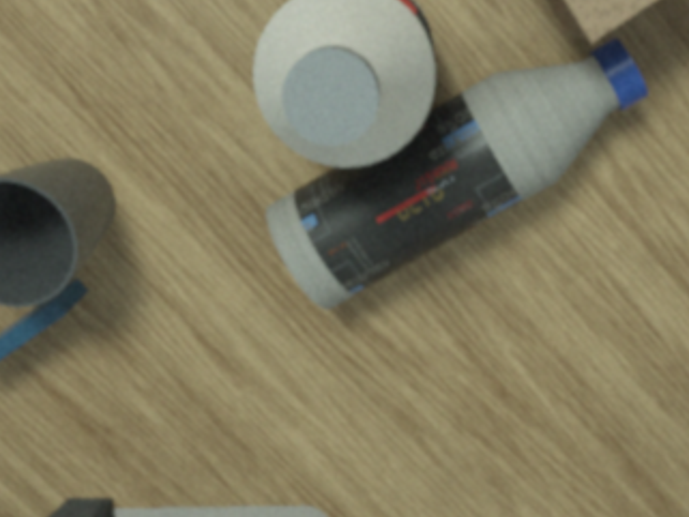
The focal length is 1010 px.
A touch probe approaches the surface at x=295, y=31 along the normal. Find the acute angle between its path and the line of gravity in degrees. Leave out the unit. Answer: 60
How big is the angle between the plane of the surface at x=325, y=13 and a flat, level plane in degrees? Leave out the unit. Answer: 60
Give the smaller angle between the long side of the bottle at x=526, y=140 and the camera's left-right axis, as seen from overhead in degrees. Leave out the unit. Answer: 32
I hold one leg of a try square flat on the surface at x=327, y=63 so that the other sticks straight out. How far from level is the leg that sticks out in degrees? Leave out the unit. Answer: 89
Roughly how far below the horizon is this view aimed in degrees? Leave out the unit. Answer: 73
